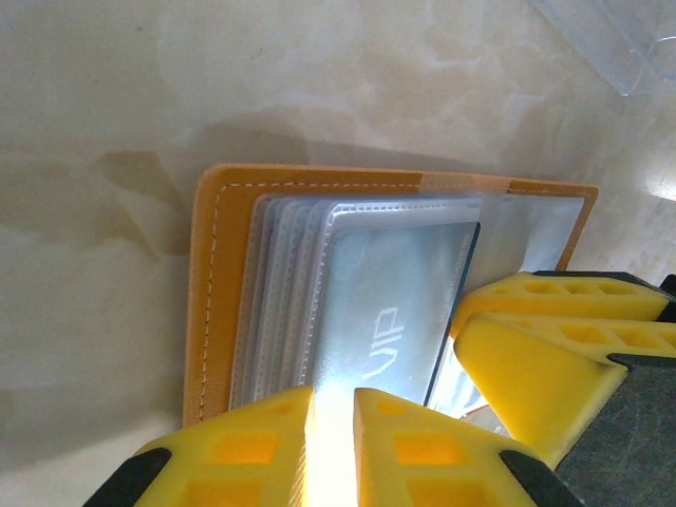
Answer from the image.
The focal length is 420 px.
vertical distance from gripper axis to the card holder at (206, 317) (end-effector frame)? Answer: 0.9 inches up
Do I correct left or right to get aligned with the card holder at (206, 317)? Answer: left
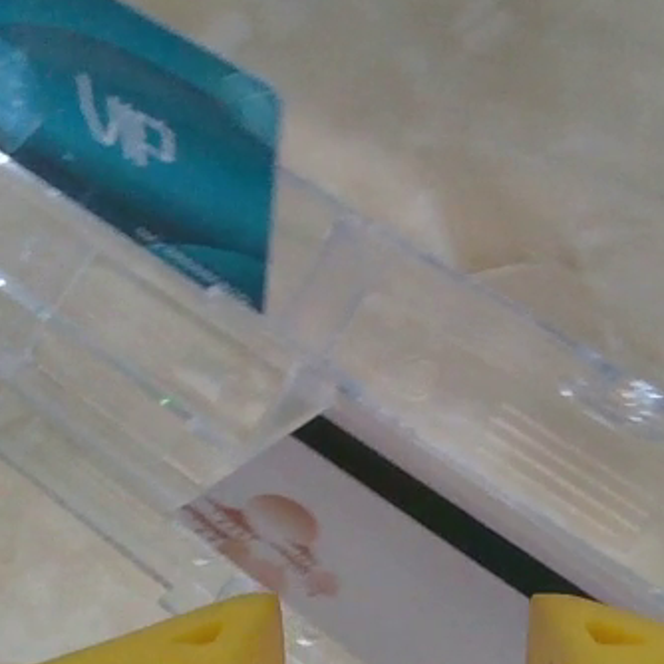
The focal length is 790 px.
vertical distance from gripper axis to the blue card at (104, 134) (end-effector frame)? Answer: 1.8 inches up
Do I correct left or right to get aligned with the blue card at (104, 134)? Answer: left
